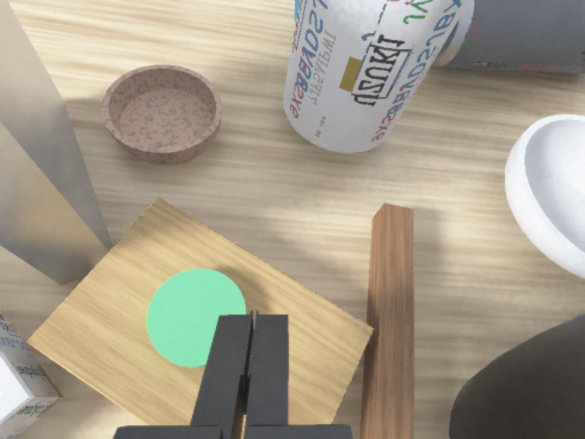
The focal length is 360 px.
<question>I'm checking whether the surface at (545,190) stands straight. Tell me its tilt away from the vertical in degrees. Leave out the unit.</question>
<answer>90</answer>
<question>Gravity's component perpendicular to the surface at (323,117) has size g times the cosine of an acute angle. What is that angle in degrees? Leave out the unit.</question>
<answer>90</answer>
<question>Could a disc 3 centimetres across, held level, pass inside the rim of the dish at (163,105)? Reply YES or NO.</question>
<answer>YES</answer>
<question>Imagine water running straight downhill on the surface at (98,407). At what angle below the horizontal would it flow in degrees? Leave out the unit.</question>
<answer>0</answer>
